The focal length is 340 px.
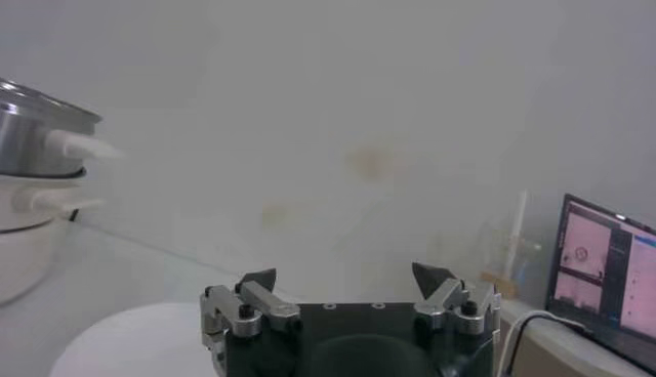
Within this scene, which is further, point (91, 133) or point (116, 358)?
point (91, 133)

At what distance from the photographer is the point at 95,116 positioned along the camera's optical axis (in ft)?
1.29

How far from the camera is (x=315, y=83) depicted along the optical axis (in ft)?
2.27

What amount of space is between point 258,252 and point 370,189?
10.73 inches

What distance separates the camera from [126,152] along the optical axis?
66.5cm

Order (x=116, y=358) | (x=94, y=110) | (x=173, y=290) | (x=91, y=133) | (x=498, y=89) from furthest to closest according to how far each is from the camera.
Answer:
(x=498, y=89) → (x=94, y=110) → (x=173, y=290) → (x=91, y=133) → (x=116, y=358)

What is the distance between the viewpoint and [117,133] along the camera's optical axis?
67.0 centimetres

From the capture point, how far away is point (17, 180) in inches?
12.10

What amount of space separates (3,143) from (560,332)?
0.72m

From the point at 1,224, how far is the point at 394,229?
0.63 m

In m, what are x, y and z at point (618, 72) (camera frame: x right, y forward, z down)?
(0.658, 0.763, -0.280)

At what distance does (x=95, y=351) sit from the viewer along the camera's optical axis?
0.32 metres

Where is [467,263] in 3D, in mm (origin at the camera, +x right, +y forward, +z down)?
(316, 776, 159)

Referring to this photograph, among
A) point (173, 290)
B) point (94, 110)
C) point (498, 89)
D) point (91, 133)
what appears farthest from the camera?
point (498, 89)

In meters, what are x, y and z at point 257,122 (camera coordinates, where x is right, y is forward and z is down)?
(-0.148, 0.686, -0.147)

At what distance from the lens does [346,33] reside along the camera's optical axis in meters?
0.69

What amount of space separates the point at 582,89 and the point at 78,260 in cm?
104.3

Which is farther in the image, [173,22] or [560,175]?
[560,175]

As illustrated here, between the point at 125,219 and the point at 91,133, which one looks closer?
the point at 91,133

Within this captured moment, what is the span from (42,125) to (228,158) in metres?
0.37

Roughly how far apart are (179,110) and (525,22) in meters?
0.76

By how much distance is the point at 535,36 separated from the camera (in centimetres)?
73.1

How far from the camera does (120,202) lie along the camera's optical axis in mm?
660
